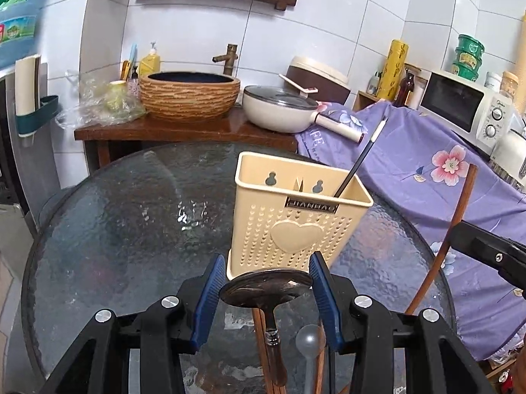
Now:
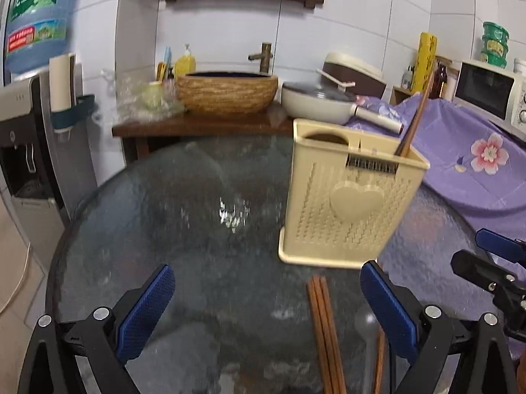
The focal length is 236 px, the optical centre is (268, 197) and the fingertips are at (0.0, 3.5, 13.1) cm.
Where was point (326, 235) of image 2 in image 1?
[269, 261]
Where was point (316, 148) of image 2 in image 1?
[256, 190]
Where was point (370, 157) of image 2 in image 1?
[309, 198]
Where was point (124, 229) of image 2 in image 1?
[88, 240]
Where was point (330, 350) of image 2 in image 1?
[274, 365]
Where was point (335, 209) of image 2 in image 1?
[276, 242]
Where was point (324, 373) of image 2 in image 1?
[269, 385]
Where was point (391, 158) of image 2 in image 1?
[331, 199]
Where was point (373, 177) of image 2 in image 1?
[313, 215]
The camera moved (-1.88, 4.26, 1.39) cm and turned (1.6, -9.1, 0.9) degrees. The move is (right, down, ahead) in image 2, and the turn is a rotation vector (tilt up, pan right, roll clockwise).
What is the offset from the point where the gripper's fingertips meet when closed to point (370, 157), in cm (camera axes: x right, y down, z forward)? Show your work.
In image 1: (309, 198)
Lens distortion: too large to triangulate
Estimated depth ≈ 19.6 cm
Right of the camera ≈ 9.2 cm
Down from the camera ≈ -3.6 cm
From the fingertips = (right, down, depth) − fingertips = (9.2, -3.6, 19.6) − (0.0, 3.5, 13.1) = (9.2, -7.1, 6.5) cm
Is that point where the fingertips would close? no
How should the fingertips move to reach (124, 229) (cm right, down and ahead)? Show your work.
In image 1: (88, 240)
Lens distortion: too large to triangulate
Estimated depth ≈ 29.7 cm
Right of the camera ≈ -21.1 cm
Down from the camera ≈ 4.8 cm
From the fingertips = (right, down, depth) − fingertips = (-21.1, 4.8, 29.7) − (0.0, 3.5, 13.1) = (-21.1, 1.3, 16.6) cm
Is that point where the fingertips would close? no
